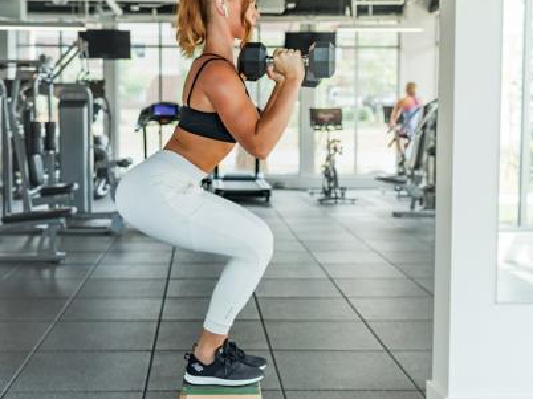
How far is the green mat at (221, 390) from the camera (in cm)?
261.5
